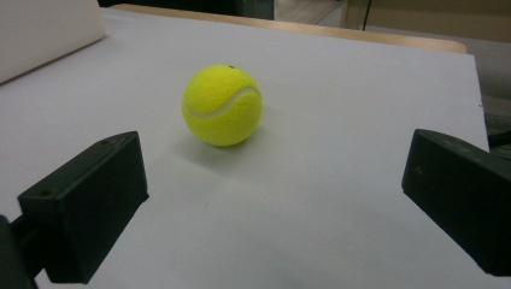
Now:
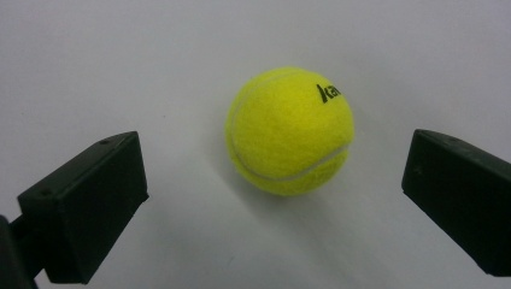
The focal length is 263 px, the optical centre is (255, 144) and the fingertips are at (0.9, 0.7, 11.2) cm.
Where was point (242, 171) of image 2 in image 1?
[196, 128]
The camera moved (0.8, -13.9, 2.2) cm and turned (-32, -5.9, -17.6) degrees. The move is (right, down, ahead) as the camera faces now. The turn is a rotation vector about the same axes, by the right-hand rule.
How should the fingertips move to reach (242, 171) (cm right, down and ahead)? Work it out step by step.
Same point in image 1: (196, 128)
Lens distortion: small
Corrected for the turn = (196, 128) rotated by (32, 5.9, 17.6) degrees = (249, -58)
Parallax in y = -58 − 171 = -229 px
Pixels from centre = -58 − 144 = -202 px
Depth = (focal length × move down − pixels from centre × move ahead) ÷ parallax = (263 × (-13.9) − (-202) × 2.2) ÷ (-229) = (-3655.7 − (-444.4)) ÷ (-229) = -3211.3 ÷ (-229) = 14.0 cm
Right of the camera = (x − centre x) × depth ÷ focal length = (242 − 255) × 14.0 ÷ 263 = -0.7 cm
Down from the camera = (y − centre y) × depth ÷ focal length = (171 − 144) × 14.0 ÷ 263 = 1.4 cm
Offset = (right, down, depth) − fingertips = (-0.7, 1.4, 14.0) − (0.9, 0.7, 11.2) = (-1.6, 0.7, 2.8) cm
Between the fingers? no
